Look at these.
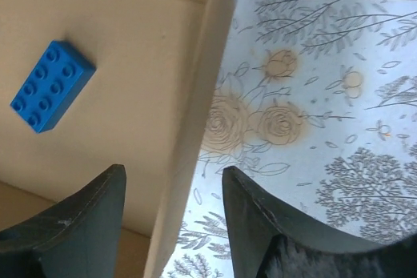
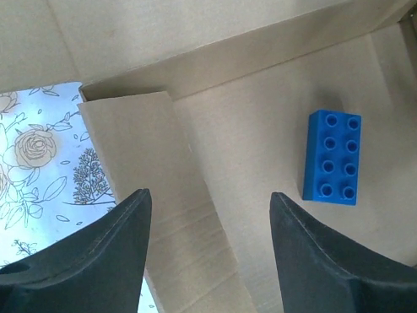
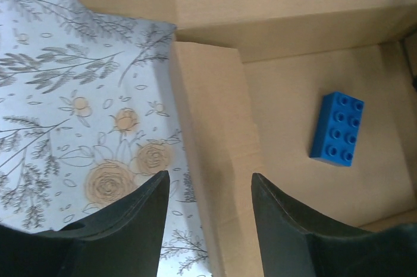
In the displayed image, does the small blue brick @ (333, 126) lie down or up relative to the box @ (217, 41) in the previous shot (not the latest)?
Down
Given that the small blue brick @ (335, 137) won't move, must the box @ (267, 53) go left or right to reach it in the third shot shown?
Right
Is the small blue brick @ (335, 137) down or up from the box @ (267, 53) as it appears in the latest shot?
Down
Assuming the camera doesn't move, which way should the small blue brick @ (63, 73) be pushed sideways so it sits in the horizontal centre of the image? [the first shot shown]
Right
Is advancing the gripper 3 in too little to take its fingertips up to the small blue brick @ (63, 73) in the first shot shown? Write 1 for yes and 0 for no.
1
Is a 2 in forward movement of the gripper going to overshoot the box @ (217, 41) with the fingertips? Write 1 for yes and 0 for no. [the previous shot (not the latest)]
0
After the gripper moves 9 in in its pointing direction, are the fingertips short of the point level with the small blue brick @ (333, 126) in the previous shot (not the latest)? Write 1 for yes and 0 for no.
0
